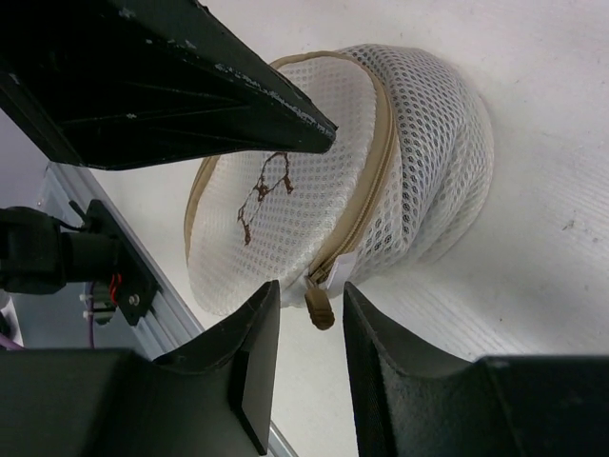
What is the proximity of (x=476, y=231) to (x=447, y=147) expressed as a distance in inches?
3.18

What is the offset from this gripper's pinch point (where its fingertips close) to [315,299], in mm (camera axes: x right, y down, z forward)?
(3, 8, 1)

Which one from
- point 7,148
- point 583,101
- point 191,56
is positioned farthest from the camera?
point 7,148

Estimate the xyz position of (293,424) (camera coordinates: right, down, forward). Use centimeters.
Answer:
(-1.6, 16.4, 32.2)

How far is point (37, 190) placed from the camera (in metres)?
0.666

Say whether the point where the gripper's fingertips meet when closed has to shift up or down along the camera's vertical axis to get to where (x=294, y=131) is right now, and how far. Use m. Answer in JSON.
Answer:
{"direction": "up", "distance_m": 0.051}

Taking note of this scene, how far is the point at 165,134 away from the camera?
119mm

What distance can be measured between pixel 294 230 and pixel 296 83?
101mm

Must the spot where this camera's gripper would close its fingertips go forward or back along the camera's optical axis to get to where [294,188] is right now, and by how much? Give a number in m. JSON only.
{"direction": "forward", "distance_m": 0.035}

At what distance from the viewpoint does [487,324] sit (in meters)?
0.237

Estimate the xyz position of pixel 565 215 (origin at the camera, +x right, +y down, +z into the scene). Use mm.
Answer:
(147, -11, 215)

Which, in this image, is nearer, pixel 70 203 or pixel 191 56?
pixel 191 56

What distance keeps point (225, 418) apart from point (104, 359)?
0.034 meters

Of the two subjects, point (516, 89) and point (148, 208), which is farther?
point (148, 208)

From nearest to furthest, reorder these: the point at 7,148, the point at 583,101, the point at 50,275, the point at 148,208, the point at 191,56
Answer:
the point at 191,56 < the point at 583,101 < the point at 50,275 < the point at 148,208 < the point at 7,148

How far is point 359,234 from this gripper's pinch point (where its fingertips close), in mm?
28

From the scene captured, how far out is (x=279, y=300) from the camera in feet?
0.448

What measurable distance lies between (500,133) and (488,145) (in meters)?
0.017

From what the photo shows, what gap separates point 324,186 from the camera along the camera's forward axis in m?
0.167

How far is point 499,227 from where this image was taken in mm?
236

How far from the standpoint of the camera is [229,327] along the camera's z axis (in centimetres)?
9.7

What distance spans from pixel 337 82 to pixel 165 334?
0.363 meters

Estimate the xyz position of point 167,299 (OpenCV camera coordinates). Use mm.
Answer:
(-169, 76, 437)

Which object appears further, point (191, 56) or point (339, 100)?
point (339, 100)

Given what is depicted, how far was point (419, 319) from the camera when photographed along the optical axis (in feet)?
0.861

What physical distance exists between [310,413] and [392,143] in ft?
0.803

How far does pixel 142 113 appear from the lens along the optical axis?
10.0 centimetres
